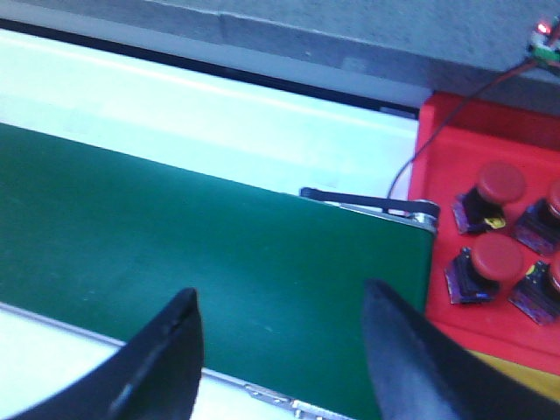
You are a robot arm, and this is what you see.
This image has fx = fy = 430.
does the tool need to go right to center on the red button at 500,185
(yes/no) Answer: Yes.
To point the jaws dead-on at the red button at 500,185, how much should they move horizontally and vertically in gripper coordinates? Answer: The gripper should go 17.6 centimetres right and 4.2 centimetres down.
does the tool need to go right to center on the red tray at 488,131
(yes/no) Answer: Yes.
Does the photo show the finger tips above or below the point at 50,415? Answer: The finger tips appear above the point at 50,415 in the photo.
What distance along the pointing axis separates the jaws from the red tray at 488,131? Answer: About 36.0 centimetres, forward only.
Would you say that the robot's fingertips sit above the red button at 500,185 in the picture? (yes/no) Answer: No.
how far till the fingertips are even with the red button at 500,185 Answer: Around 23.6 centimetres forward.
